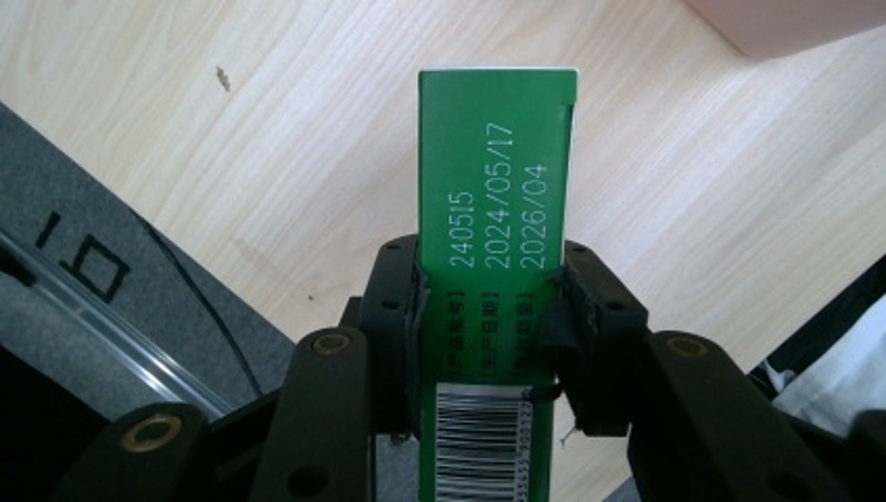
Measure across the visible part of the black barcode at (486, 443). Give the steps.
Actual size ≈ 2.0 cm
Endpoints: (435, 442), (529, 445)
Size in the image = √((529 − 435)² + (445 − 442)²) = 94 px
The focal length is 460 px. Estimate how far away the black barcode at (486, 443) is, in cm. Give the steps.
Distance = focal length × actual size ÷ size in the image = 460 × 2.0 ÷ 94 = 9.8 cm
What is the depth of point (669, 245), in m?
0.283
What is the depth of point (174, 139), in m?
0.300
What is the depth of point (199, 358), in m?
1.058
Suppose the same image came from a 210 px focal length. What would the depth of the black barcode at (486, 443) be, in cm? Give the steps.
Distance = focal length × actual size ÷ size in the image = 210 × 2.0 ÷ 94 = 4.5 cm
